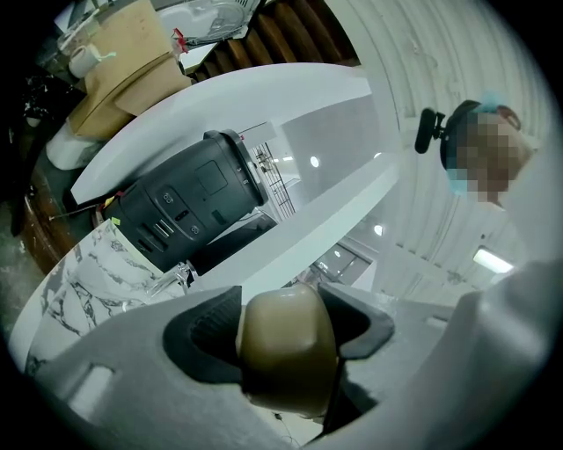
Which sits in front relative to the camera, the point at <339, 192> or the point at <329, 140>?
The point at <339, 192>
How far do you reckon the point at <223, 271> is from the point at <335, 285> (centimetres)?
Around 71 cm
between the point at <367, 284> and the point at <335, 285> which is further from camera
The point at <367, 284>
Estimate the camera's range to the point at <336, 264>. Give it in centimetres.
Around 630 cm
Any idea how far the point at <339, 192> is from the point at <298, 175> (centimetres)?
Around 588 cm
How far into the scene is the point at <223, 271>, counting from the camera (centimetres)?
Around 67 cm
